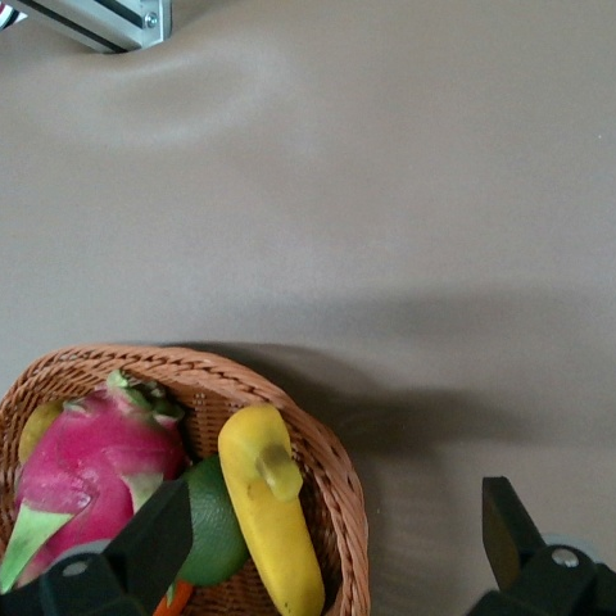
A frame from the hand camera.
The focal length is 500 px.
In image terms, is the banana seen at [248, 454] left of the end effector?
yes

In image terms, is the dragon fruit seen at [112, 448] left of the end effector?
yes

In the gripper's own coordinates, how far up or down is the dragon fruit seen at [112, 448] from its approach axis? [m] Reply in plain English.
For the arm to point straight at the dragon fruit seen at [112, 448], its up/down shift in gripper coordinates is 0.047 m down.

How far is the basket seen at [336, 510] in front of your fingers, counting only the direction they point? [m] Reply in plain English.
Looking down the gripper's axis, the fingertips are behind the basket seen at [336, 510] by 0.106 m.

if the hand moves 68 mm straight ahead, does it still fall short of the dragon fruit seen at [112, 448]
yes

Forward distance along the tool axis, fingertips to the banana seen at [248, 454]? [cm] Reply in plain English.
The gripper's remaining advance to be level with the banana seen at [248, 454] is 7.3 cm.

